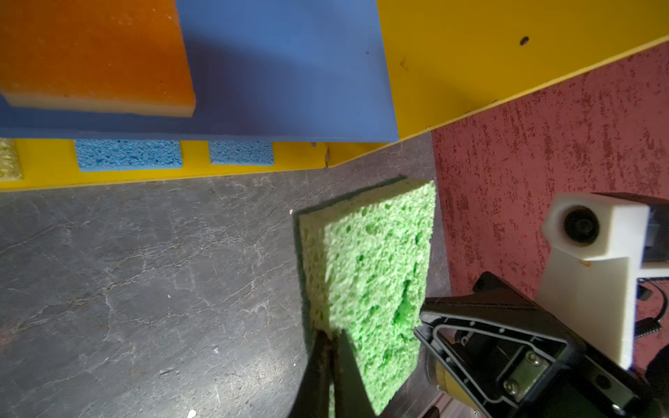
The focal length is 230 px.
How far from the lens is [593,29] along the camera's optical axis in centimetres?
16.0

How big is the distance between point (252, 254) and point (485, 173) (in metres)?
0.59

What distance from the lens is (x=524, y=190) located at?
54.3 cm

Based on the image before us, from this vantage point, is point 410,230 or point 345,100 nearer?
point 410,230

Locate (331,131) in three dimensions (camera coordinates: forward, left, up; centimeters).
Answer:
(21.7, 0.1, 6.5)

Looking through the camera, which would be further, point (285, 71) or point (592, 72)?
point (592, 72)

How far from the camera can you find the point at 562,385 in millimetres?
130

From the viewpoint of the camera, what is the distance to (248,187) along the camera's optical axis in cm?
31.4

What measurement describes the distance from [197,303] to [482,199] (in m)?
0.65

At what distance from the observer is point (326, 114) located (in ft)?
0.70

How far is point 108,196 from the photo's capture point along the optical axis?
0.23 meters

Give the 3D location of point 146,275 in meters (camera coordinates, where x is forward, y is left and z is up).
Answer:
(0.240, 0.190, -0.065)

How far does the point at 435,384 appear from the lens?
0.53m

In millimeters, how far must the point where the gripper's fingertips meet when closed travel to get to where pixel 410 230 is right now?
54

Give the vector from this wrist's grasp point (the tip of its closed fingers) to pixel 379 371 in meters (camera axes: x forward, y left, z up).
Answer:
(0.020, -0.023, -0.025)

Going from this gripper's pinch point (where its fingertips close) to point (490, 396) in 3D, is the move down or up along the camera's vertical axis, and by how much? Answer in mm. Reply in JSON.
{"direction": "down", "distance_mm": 52}

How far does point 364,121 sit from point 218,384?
0.32 m

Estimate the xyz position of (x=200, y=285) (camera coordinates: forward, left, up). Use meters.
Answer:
(0.269, 0.151, -0.084)

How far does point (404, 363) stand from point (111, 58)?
20.9 centimetres

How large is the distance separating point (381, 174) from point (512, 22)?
0.31m

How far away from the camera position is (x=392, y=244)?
0.324 feet

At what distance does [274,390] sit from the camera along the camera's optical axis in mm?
311

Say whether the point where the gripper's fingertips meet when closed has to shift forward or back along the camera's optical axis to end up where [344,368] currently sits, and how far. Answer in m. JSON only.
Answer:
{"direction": "back", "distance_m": 0.022}

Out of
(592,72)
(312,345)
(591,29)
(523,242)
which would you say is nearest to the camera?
(312,345)

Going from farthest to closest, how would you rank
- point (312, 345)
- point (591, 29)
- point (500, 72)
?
point (500, 72) → point (591, 29) → point (312, 345)

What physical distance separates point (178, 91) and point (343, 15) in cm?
19.5

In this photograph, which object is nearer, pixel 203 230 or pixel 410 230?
pixel 410 230
